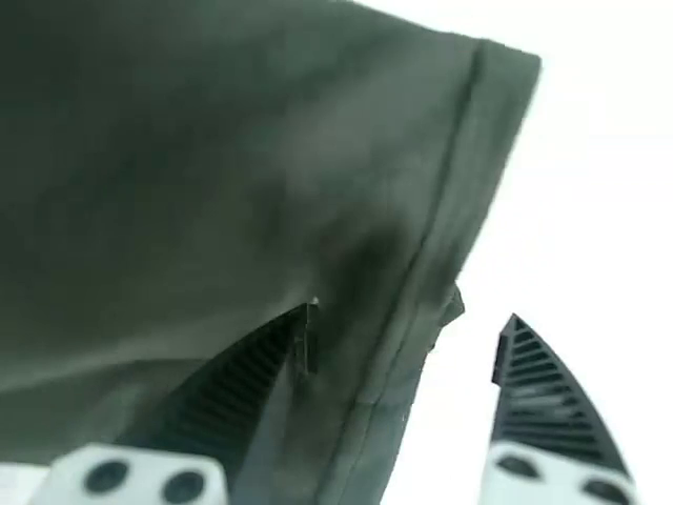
**Question:** Depth of the point at (530, 394) from the viewer?
a) 0.143 m
b) 0.092 m
c) 0.221 m
d) 0.341 m
**Answer:** b) 0.092 m

**Question:** Please report the distance between the lens and the point at (602, 448).
a) 0.171 m
b) 0.080 m
c) 0.055 m
d) 0.117 m
**Answer:** b) 0.080 m

**Question:** Could you check which is nearer to the camera, the point at (236, 380) or the point at (542, 487)?
a) the point at (542, 487)
b) the point at (236, 380)
**Answer:** a) the point at (542, 487)

